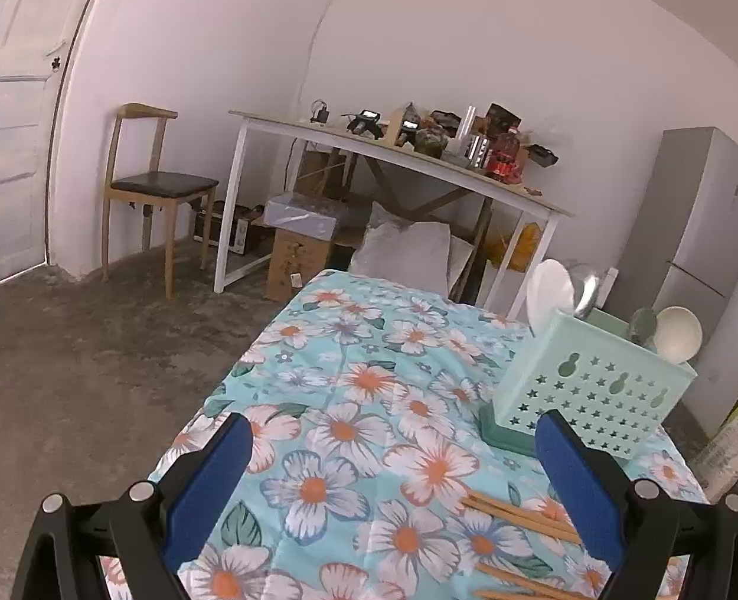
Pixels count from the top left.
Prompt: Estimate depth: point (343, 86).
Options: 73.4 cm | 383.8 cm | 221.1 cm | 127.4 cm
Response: 221.1 cm

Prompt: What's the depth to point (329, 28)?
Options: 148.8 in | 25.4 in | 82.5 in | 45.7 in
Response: 82.5 in

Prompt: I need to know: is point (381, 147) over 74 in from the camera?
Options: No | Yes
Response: No

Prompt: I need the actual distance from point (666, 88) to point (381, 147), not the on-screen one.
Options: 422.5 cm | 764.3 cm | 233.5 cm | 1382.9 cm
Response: 233.5 cm

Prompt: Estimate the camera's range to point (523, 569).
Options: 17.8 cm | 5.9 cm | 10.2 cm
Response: 17.8 cm

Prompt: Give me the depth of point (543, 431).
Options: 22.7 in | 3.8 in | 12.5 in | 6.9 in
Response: 3.8 in

